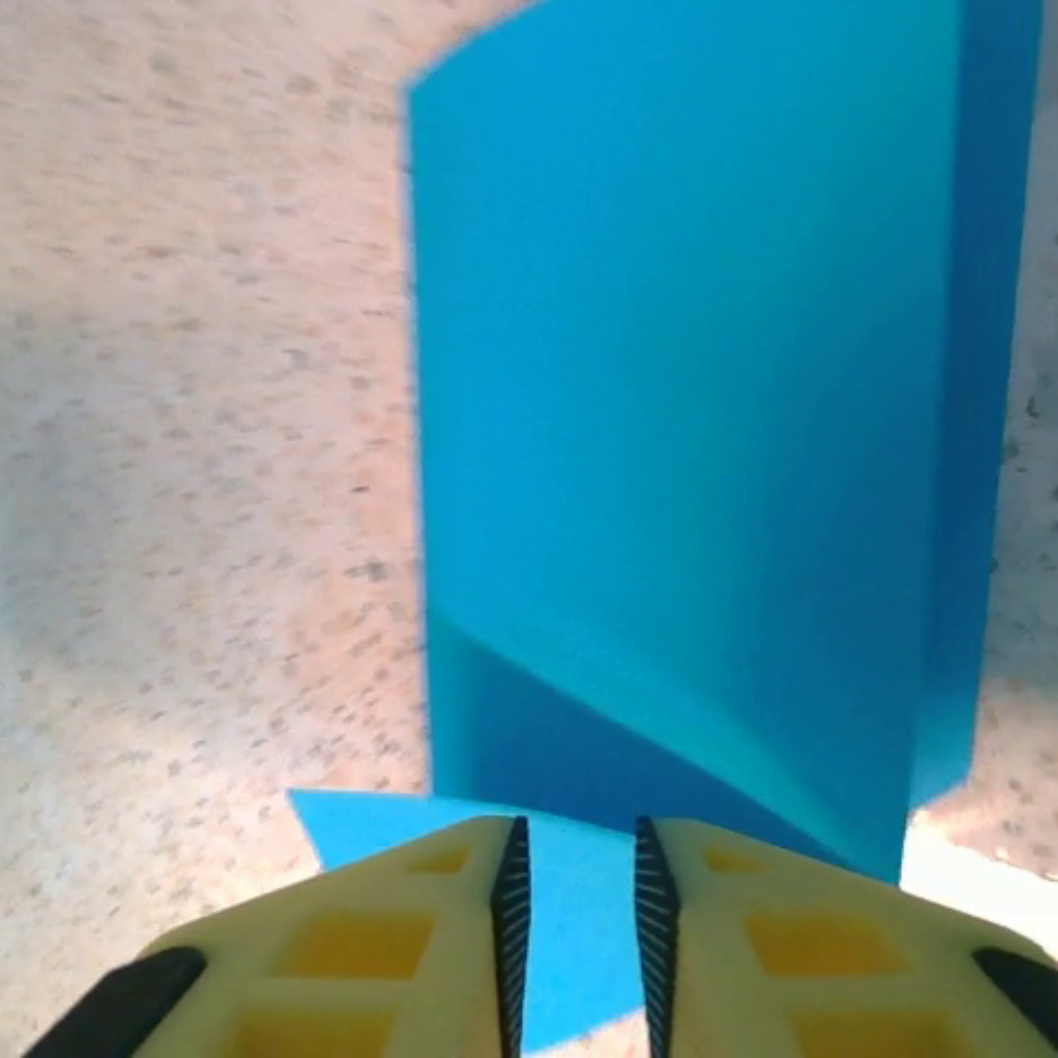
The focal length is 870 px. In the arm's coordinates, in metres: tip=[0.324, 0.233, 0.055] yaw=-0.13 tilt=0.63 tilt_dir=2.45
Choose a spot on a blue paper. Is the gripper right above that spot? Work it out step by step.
Blue paper: at (583, 959)
Where the gripper would land: (722, 740)
Gap right in the picture ≈ -0.027 m
Gap up in the picture ≈ -0.046 m
Picture right, in the arm's axes = (cos(yaw), sin(yaw)) = (cos(-0.13), sin(-0.13)) = (0.992, -0.130)
Picture up, in the arm's axes = (-sin(yaw), cos(yaw)) = (0.130, 0.992)
Move = gap right × picture right + gap up × picture up = -0.027 × (0.992, -0.130) + (-0.046) × (0.130, 0.992) = (-0.033, -0.042) m
Goal = tip + move = (0.324, 0.233) + (-0.033, -0.042) = (0.291, 0.191) m
Distance to move = √((-0.033)² + (-0.042)²) = 0.053 m
Lined up (within 0.02 m)? 0.053 ≥ 0.02, so no
